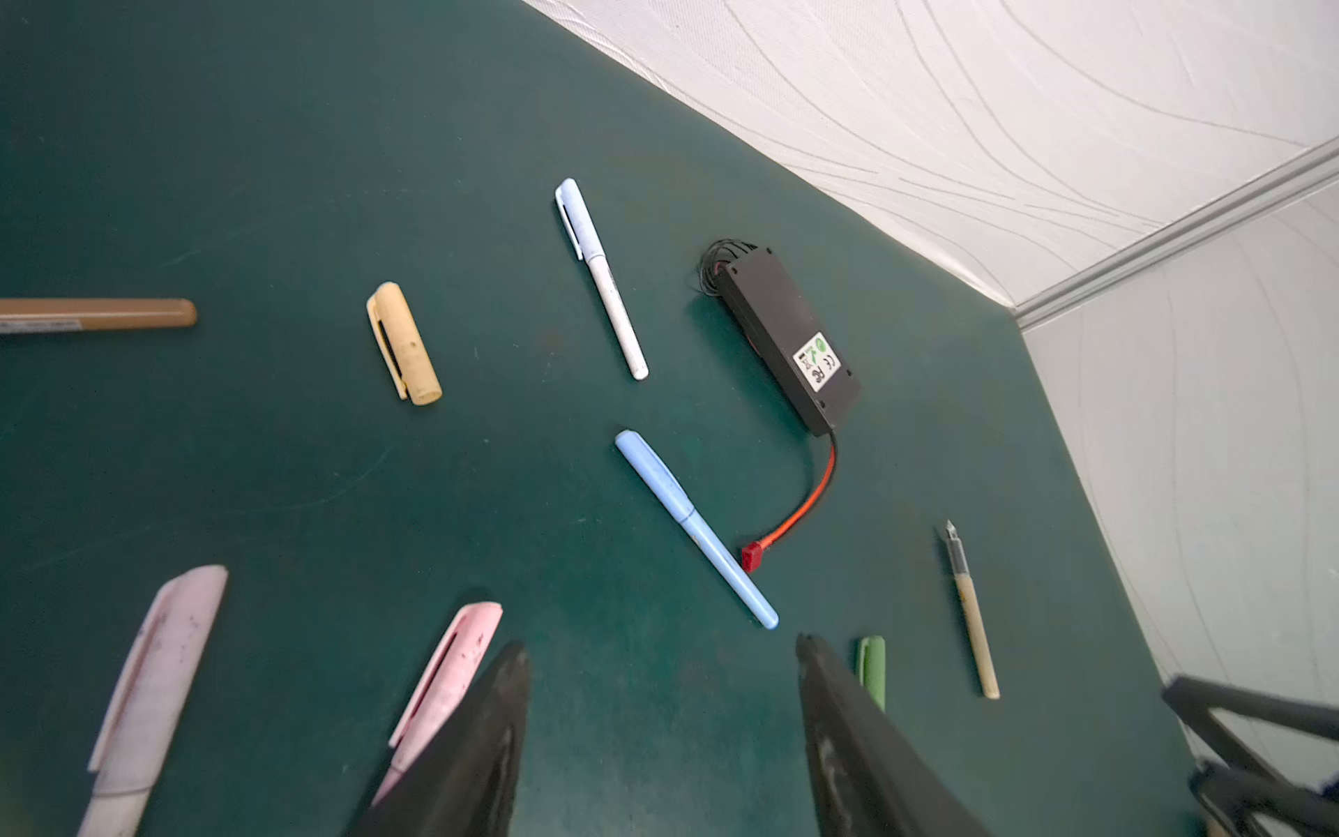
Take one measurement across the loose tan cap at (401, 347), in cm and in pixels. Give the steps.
True size ≈ 5.8 cm
Edges: (378, 289), (425, 404)
Size in the image = √((425 − 378)² + (404 − 289)²) = 124 px
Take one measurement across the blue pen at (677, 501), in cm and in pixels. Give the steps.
True size ≈ 13.9 cm
Edges: (622, 432), (777, 626)
Size in the image = √((777 − 622)² + (626 − 432)²) = 248 px
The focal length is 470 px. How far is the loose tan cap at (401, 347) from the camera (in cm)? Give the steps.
Distance from the camera = focal length × true size ÷ size in the image = 470 × 5.8 ÷ 124 = 22.0 cm
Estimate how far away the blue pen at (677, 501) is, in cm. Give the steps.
Distance from the camera = focal length × true size ÷ size in the image = 470 × 13.9 ÷ 248 = 26.3 cm
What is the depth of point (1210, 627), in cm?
53.1
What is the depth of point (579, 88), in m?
0.381
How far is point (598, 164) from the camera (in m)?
0.358
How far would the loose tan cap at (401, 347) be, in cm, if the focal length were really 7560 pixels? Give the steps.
Distance from the camera = focal length × true size ÷ size in the image = 7560 × 5.8 ÷ 124 = 353.6 cm
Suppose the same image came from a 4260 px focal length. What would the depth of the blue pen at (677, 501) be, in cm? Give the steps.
Distance from the camera = focal length × true size ÷ size in the image = 4260 × 13.9 ÷ 248 = 238.8 cm
